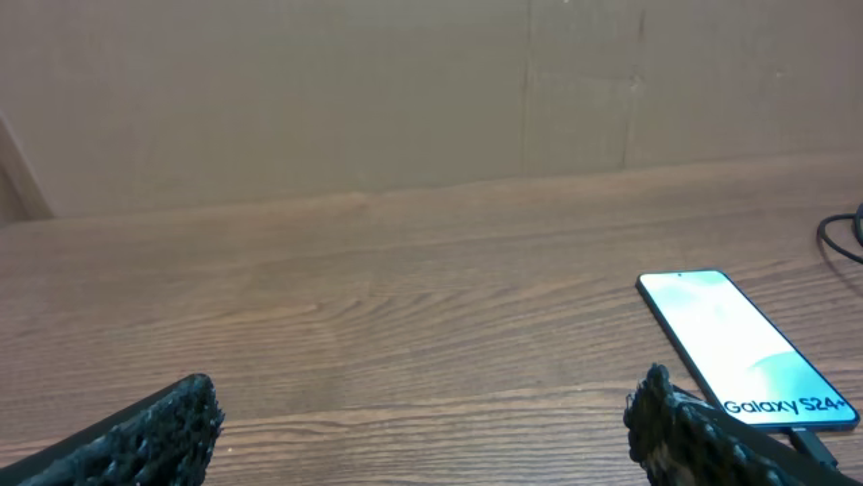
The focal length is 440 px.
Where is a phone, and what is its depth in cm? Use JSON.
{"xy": [759, 380], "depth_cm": 28.4}
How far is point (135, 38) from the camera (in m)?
0.52
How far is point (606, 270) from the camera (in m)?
0.41
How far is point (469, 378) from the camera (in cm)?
31.4
